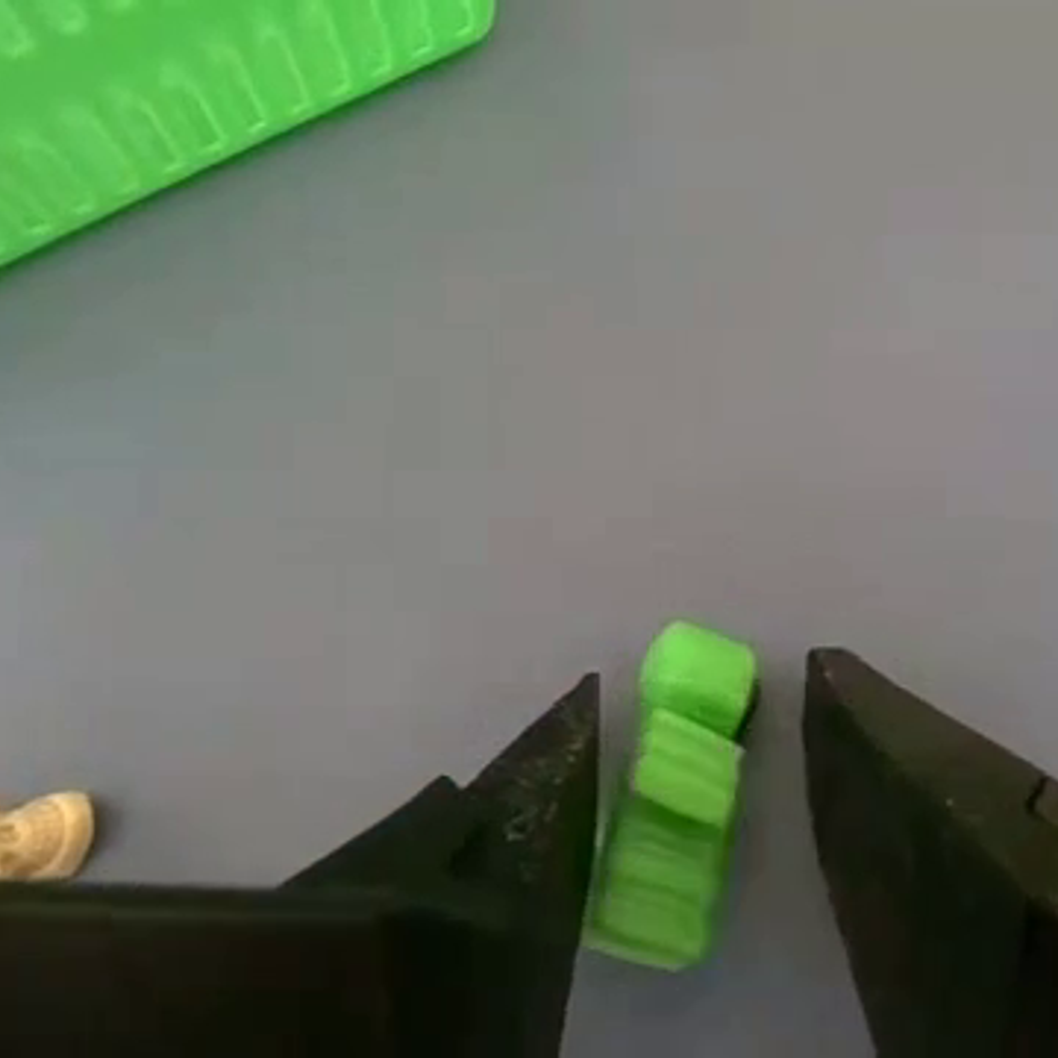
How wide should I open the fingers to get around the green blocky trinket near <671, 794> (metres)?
A grasp on the green blocky trinket near <671, 794> requires a jaw opening of about 0.011 m.
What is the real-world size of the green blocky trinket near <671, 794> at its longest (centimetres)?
The maximum extent of the green blocky trinket near <671, 794> is roughly 3.3 cm.
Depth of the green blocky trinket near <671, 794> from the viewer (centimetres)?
Along the camera's viewing axis, the green blocky trinket near <671, 794> is 9.3 cm out.
